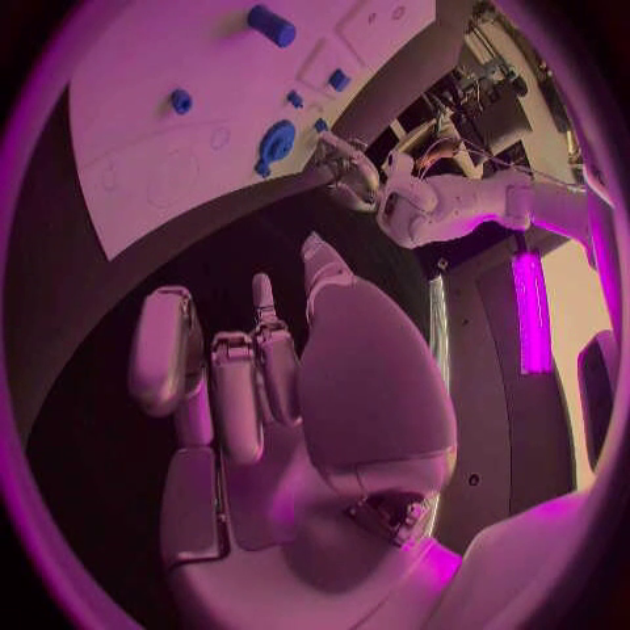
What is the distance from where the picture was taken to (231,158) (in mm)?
179

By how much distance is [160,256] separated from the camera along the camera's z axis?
0.672ft

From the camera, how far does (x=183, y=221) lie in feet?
0.664

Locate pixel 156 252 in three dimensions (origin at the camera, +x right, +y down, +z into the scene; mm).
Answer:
(-222, -73, 192)

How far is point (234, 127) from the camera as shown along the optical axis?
14.2 centimetres

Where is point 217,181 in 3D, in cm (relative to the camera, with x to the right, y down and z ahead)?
(-12.6, -14.4, 19.3)

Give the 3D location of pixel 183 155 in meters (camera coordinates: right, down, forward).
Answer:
(-0.125, -0.126, 0.119)

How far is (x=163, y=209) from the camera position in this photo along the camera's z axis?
14.7 centimetres

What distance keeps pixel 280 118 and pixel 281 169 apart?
12.4 cm

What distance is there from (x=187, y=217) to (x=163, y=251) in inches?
2.19

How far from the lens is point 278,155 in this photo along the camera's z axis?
0.719ft

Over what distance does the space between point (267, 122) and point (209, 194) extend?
0.361 feet

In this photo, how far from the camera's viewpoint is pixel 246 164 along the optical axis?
0.212 meters

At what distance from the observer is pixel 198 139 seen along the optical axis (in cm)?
12.0

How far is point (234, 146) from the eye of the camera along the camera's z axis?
165mm
